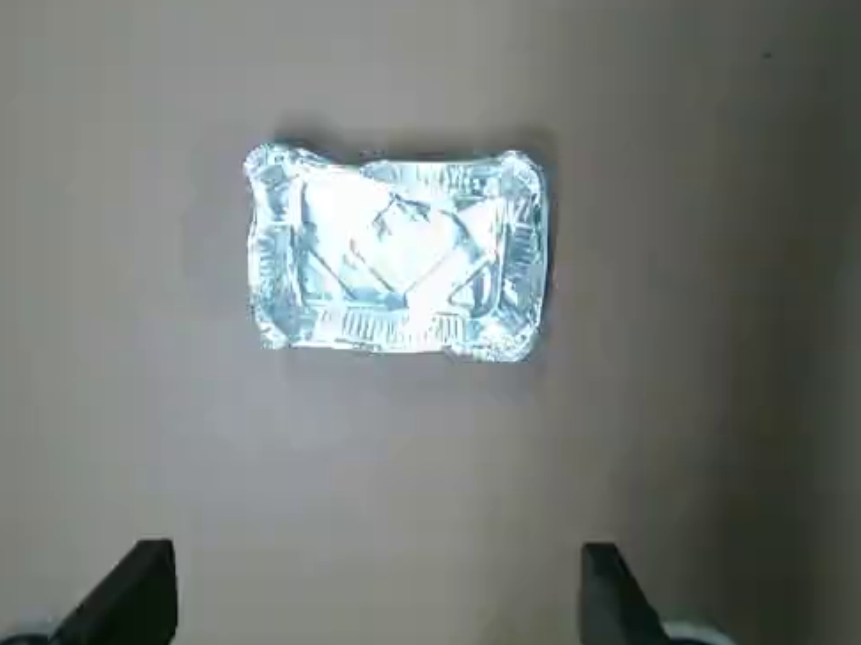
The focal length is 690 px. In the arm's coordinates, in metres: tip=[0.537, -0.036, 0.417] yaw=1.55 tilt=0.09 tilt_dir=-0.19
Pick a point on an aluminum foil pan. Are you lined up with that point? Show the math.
Aluminum foil pan: pixel (383, 257)
Spot straight below the gripper: (424, 286)
Offset right in the image ≈ -0.034 m
Offset up in the image ≈ 0.024 m
Image right, in the arm's axes = (cos(yaw), sin(yaw)) = (cos(1.55), sin(1.55)) = (0.021, 1.000)
Image up, in the arm's axes = (-sin(yaw), cos(yaw)) = (-1.000, 0.021)
Move = offset right × image right + offset up × image up = -0.034 × (0.021, 1.000) + 0.024 × (-1.000, 0.021) = (-0.025, -0.033) m
New position = tip + move = (0.537, -0.036) + (-0.025, -0.033) = (0.512, -0.069) m
Length of the move = √((-0.025)² + (-0.033)²) = 0.041 m
Lined up (within 0.02 m)? 0.041 ≥ 0.02, so no
